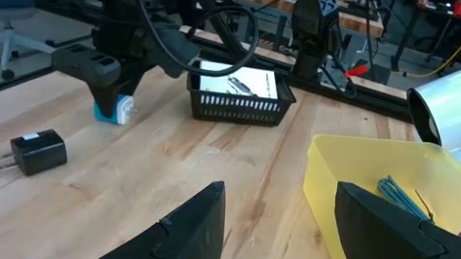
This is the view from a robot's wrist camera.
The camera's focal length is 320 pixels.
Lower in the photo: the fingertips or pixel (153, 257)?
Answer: Pixel (153, 257) is lower in the photo.
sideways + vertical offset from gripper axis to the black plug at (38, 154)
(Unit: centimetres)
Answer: The alignment correction needed for the black plug at (38, 154) in the gripper's frame is 22.1 cm left and 6.0 cm down.
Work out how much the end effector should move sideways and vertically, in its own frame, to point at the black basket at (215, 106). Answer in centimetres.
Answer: Move the gripper 6.7 cm left and 5.1 cm down.
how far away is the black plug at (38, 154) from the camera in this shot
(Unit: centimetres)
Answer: The depth is 30.3 cm.
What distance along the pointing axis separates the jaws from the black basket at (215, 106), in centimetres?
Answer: The black basket at (215, 106) is 33.7 cm ahead.
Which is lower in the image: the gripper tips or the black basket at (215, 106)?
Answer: In the image, the gripper tips appear lower than the black basket at (215, 106).
